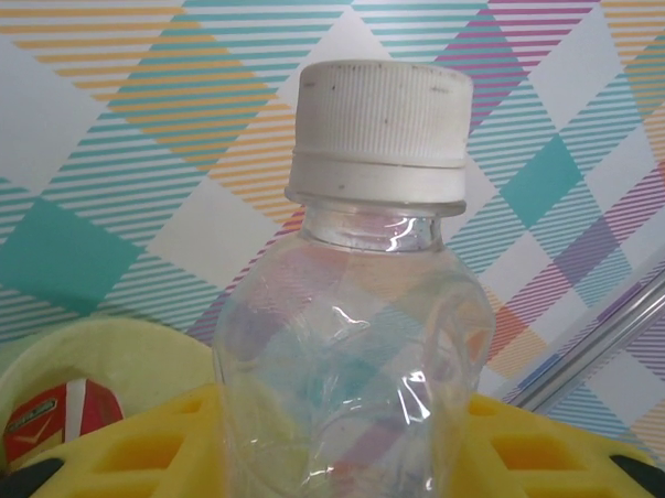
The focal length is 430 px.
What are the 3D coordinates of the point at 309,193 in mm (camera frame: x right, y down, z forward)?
(-5, -13, 99)

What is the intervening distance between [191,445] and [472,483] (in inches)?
1.80

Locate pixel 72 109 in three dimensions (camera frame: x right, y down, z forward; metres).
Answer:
(-0.182, -0.098, 0.300)

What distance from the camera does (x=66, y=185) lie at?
0.326 metres

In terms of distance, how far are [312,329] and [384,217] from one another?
30 millimetres

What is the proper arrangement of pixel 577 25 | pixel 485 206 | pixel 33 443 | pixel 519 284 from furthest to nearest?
pixel 519 284 > pixel 485 206 > pixel 577 25 > pixel 33 443

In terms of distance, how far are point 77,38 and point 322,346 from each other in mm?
304

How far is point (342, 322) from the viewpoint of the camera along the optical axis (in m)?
0.079

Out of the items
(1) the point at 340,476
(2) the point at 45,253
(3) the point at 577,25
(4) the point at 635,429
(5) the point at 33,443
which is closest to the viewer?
(1) the point at 340,476

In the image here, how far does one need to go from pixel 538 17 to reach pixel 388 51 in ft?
0.493

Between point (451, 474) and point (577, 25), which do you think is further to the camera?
point (577, 25)

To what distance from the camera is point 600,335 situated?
72.4 cm

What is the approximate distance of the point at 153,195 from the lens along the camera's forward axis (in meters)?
0.353

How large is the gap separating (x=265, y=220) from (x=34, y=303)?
209 mm

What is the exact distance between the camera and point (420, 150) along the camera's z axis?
0.297ft

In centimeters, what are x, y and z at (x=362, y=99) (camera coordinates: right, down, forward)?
(0.6, -3.1, 9.0)

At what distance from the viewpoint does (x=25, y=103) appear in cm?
28.8

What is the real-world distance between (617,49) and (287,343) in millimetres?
518

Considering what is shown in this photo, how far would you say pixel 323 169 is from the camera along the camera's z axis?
9.7 centimetres

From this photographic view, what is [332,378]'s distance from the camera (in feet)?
0.246

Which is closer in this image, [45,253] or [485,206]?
[45,253]

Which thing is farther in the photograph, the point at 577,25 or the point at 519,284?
the point at 519,284

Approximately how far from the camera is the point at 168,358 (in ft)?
1.302
